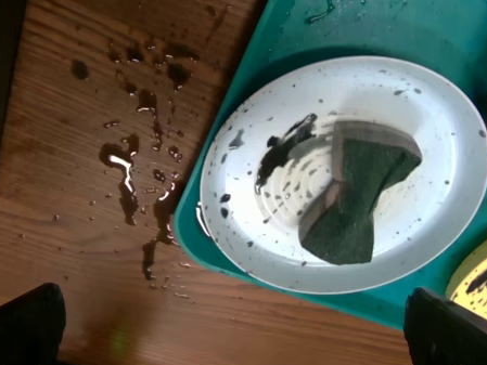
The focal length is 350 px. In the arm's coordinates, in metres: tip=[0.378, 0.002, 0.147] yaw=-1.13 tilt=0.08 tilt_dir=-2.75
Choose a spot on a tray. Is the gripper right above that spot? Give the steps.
Tray: pixel (443, 25)
Where the gripper would land: (235, 119)
Offset right in the picture ≈ 0.114 m
Offset up in the picture ≈ 0.054 m
Picture right, in the arm's axes = (cos(yaw), sin(yaw)) = (cos(-1.13), sin(-1.13)) = (0.427, -0.904)
Picture up, in the arm's axes = (-sin(yaw), cos(yaw)) = (0.904, 0.427)
Move = offset right × picture right + offset up × picture up = 0.114 × (0.427, -0.904) + 0.054 × (0.904, 0.427) = (0.097, -0.080) m
New position = tip + move = (0.378, 0.002) + (0.097, -0.080) = (0.475, -0.078) m
Distance to move = √(0.097² + (-0.080)²) = 0.126 m
Lined up (within 0.02 m)? 0.126 ≥ 0.02, so no
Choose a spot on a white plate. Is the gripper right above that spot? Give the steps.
White plate: pixel (380, 90)
Where the gripper would land: (235, 119)
Offset right in the picture ≈ 0.087 m
Offset up in the picture ≈ 0.016 m
Picture right, in the arm's axes = (cos(yaw), sin(yaw)) = (cos(-1.13), sin(-1.13)) = (0.427, -0.904)
Picture up, in the arm's axes = (-sin(yaw), cos(yaw)) = (0.904, 0.427)
Move = offset right × picture right + offset up × picture up = 0.087 × (0.427, -0.904) + 0.016 × (0.904, 0.427) = (0.052, -0.072) m
New position = tip + move = (0.378, 0.002) + (0.052, -0.072) = (0.430, -0.070) m
Distance to move = √(0.052² + (-0.072)²) = 0.089 m
Lined up (within 0.02 m)? 0.089 ≥ 0.02, so no
